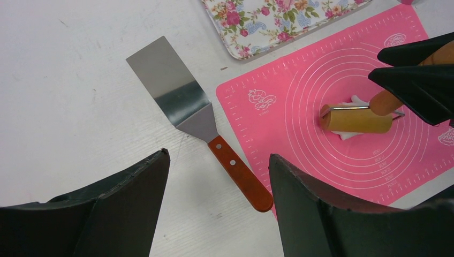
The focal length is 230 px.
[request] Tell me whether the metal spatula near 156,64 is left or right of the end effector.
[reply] left
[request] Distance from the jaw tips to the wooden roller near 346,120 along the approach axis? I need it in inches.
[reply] 5.8
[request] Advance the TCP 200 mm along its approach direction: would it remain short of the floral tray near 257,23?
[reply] yes
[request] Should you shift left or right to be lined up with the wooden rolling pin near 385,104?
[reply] right
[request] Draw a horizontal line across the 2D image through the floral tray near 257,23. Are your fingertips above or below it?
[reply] below
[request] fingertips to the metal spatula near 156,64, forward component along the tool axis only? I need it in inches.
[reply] 9.0
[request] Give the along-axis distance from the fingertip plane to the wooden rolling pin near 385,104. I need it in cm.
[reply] 11.0
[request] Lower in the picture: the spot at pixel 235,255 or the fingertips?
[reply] the spot at pixel 235,255
